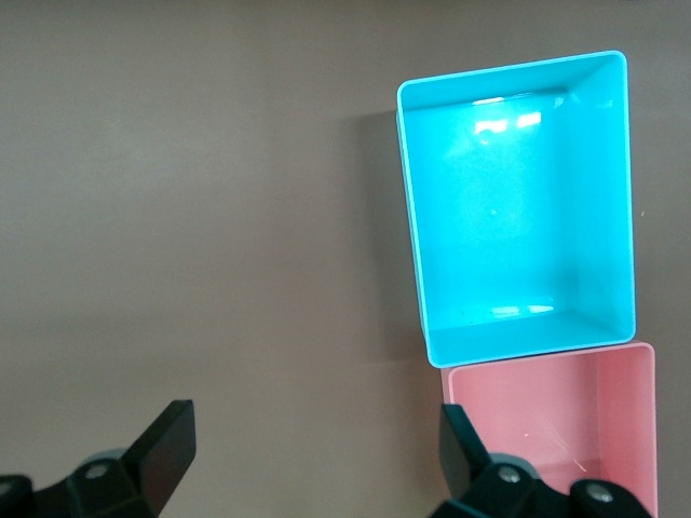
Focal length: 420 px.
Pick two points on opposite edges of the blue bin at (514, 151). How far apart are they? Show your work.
True span: about 32.0 cm
Opposite edges: (508, 66), (542, 351)
Span in the image = sqrt((542 - 508)^2 + (351 - 66)^2) = 287 px
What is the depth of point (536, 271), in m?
0.568
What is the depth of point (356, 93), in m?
0.532
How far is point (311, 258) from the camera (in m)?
0.567
